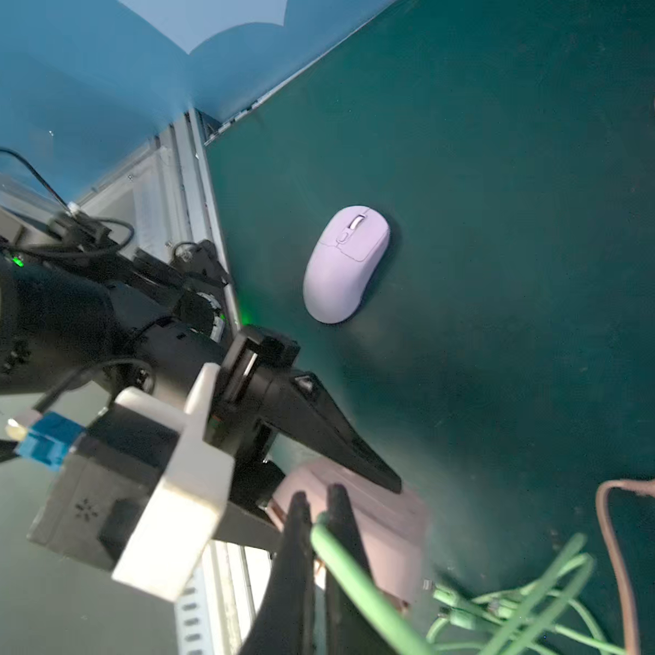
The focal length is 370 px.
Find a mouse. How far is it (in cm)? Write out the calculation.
Position in the image: (353, 242)
Opposite edges: (313, 249), (371, 277)
Size in pixels = √((371 - 313)² + (277 - 249)²) = 64 px
True size ≈ 6.0 cm
Distance = focal length · true size / size in pixels = 370 · 6.0 / 64 = 34.7 cm
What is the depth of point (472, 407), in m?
0.291
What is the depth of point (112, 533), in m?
0.104
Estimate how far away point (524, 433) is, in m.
0.272
